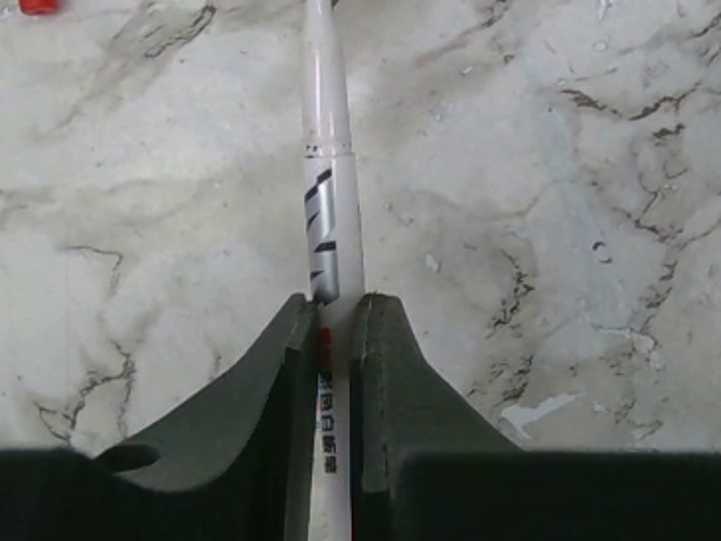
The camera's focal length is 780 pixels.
**Question:** which one is more distant the point at (348, 257) or the point at (696, 241)
**Answer:** The point at (696, 241), it's more distant.

**Question:** What's the depth of the point at (666, 401) in this frame (mm)?
**Answer:** It's roughly 187 millimeters from the lens.

**Question:** What depth would a depth sensor at the camera report for the point at (164, 344) (mm)?
**Answer:** Maybe 201 millimeters.

**Question:** What's the distance from my viewpoint to the point at (522, 382) (mm)?
**Answer:** Approximately 191 millimeters.

**Question:** What distance separates the point at (135, 340) from the camera (mm)?
**Answer:** I'd estimate 202 millimeters.

**Question:** The point at (232, 101) closer than 400 millimeters to the lens?
**Answer:** Yes.

